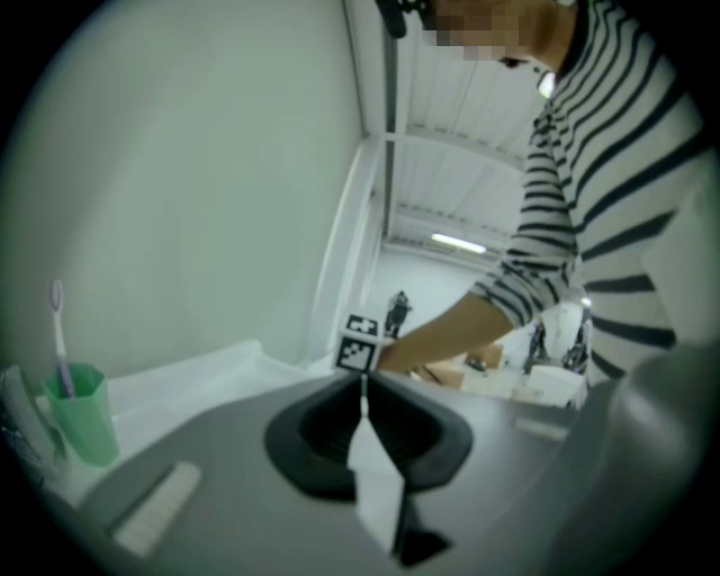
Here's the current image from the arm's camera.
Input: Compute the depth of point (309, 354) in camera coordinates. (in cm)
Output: About 120.3 cm
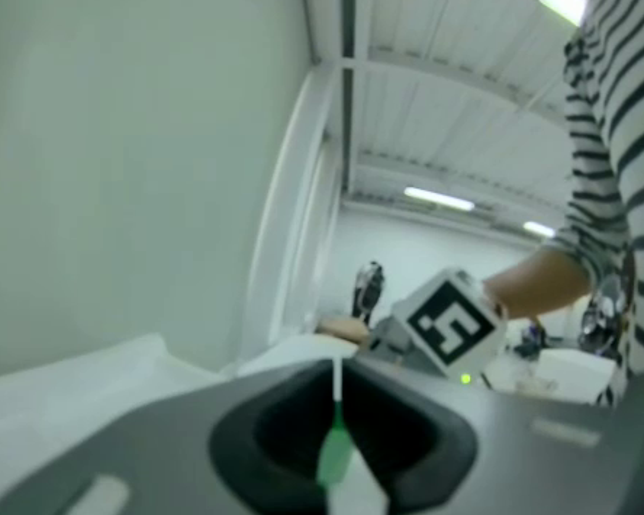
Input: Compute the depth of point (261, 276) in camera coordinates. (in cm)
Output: About 118.0 cm
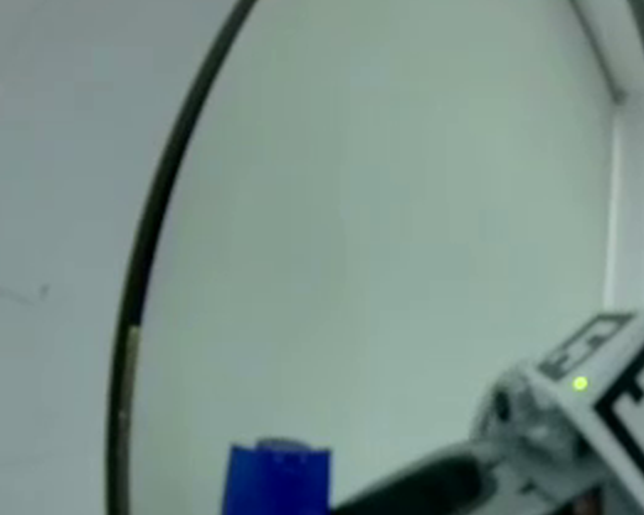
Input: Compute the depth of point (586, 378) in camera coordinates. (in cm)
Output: About 11.3 cm
